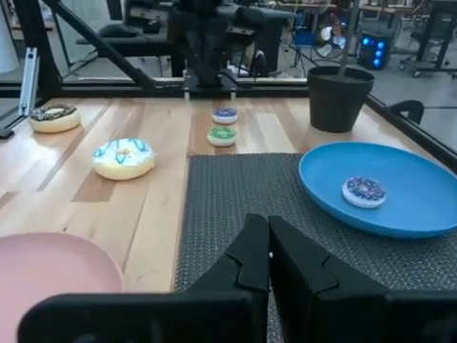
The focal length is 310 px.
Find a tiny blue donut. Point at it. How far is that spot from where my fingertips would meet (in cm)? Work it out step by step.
Where the fingertips would meet: pixel (266, 228), depth ~ 10.9 cm
Tiny blue donut: pixel (364, 193), depth ~ 37.7 cm
Ahead = object depth - fingertip depth = 37.7 - 10.9 = 26.8 cm
Right of the fingertips ~ 14.4 cm
Down from the fingertips ~ 0.4 cm
Total distance = sqrt(ahead**2 + right**2 + down**2) = sqrt(26.8**2 + 14.4**2 + 0.4**2) = 30.4 cm
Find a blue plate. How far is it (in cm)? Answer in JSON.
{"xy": [425, 209], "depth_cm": 37.5}
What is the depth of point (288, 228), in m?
0.095
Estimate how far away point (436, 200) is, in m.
0.383
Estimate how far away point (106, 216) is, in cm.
35.4
